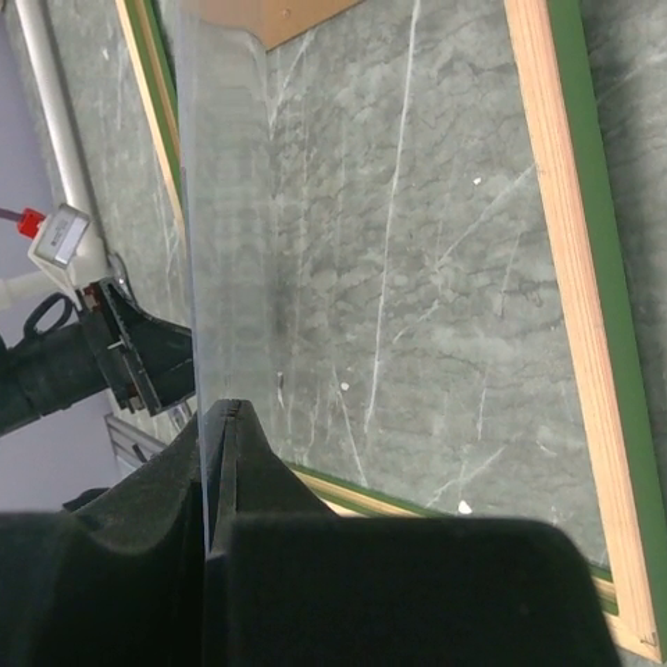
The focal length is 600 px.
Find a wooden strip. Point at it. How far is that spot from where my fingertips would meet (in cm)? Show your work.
Where the fingertips would meet: pixel (228, 406), depth ≈ 14.9 cm
Wooden strip: pixel (614, 445), depth ≈ 23.2 cm
Forward = object depth − fingertip depth = 23.2 − 14.9 = 8.3 cm
Right of the fingertips ≈ 14.7 cm
Down from the fingertips ≈ 2.6 cm
Distance = √(forward² + right² + down²) = √(8.3² + 14.7² + 2.6²) = 17.1 cm
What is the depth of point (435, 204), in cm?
29.6
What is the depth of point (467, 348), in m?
0.305
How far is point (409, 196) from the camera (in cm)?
30.8
